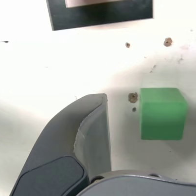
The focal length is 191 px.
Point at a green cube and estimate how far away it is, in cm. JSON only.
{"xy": [162, 114], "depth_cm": 16.9}
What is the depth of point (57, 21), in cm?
18.3
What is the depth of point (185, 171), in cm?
24.6
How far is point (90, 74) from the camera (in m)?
0.203
